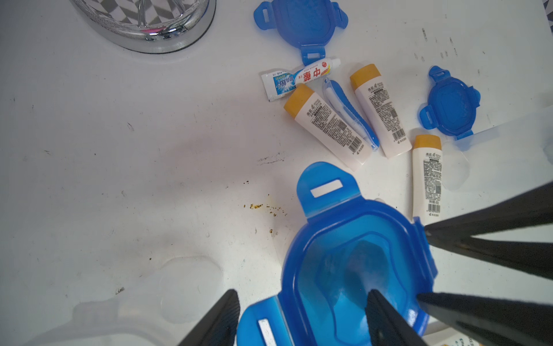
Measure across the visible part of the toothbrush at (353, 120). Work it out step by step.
Actual size ≈ 11.1 cm
Edge pixels: (324, 80), (375, 150)
Size in pixels = sqrt((375 - 324)^2 + (150 - 80)^2) = 87 px
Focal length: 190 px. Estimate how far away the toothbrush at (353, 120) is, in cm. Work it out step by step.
Distance from the camera = focal length * actual size / size in pixels = 190 * 11.1 / 87 = 24.2 cm
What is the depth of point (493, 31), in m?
0.34
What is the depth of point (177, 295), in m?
0.21
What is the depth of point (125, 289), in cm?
19.8
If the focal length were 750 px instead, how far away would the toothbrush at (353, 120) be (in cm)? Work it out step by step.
Distance from the camera = focal length * actual size / size in pixels = 750 * 11.1 / 87 = 95.7 cm
